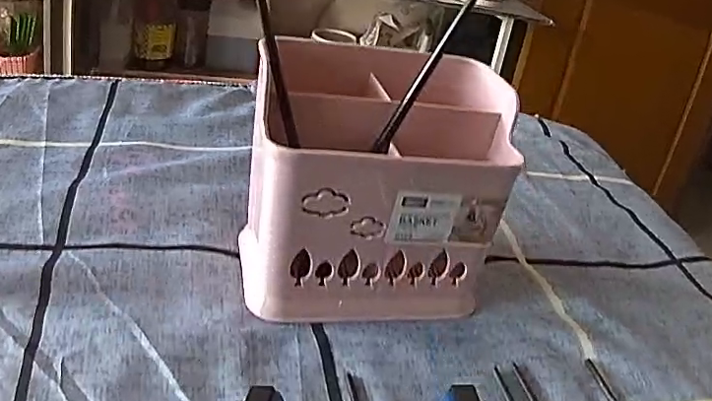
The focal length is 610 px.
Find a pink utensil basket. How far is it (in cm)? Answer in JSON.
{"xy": [350, 234], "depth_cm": 33.3}
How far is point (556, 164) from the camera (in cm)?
63.0
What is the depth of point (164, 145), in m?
0.500
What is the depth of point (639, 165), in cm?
182.2
